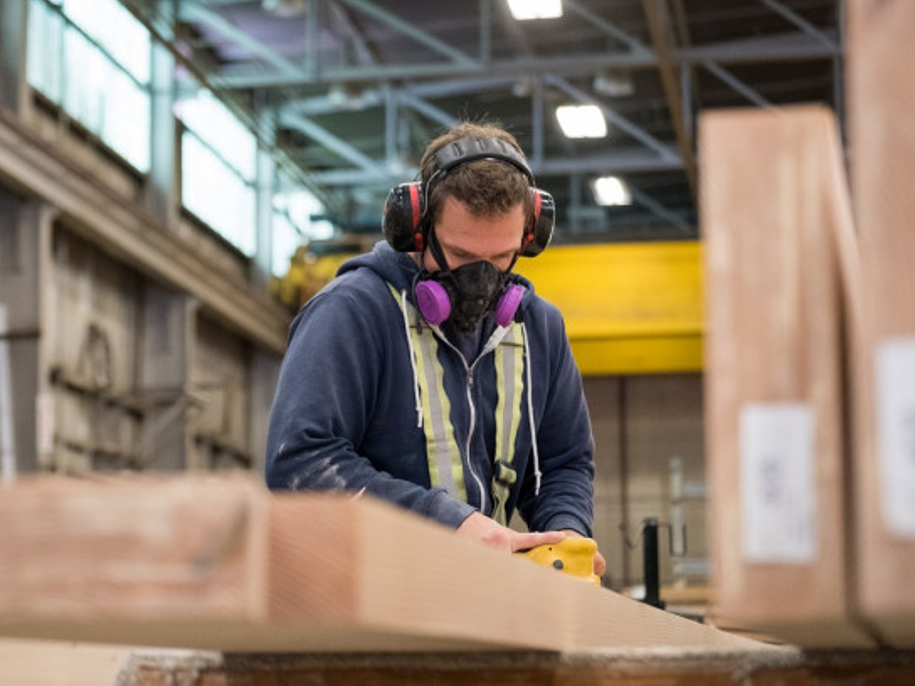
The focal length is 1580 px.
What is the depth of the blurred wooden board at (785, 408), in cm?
104.1
